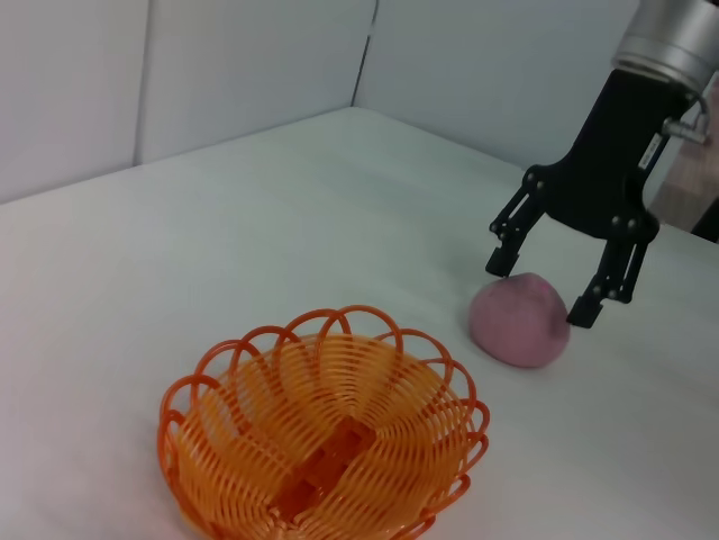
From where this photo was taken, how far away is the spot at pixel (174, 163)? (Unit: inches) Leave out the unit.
22.6
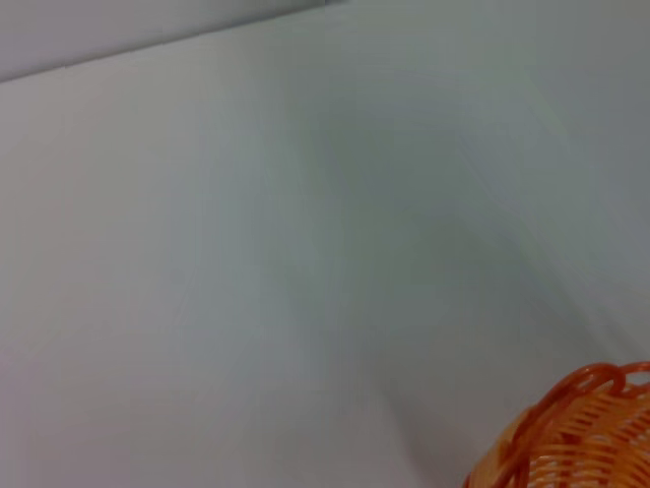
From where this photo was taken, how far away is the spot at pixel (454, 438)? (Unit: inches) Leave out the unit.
11.8
